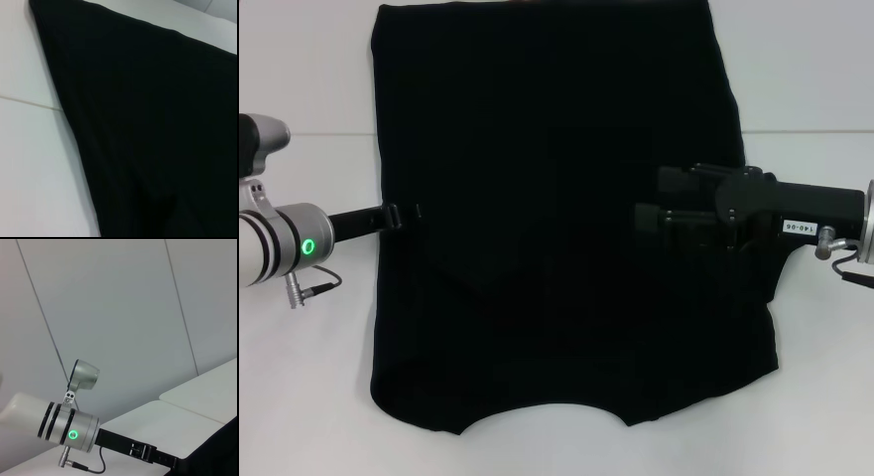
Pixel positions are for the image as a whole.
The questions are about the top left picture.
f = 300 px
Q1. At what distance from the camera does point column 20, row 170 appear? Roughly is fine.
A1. Approximately 22 centimetres.

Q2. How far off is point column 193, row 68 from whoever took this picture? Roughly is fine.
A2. 51 centimetres or so.

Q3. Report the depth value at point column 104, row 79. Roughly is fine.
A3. Approximately 36 centimetres.

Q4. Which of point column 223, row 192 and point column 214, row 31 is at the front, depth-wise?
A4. point column 223, row 192

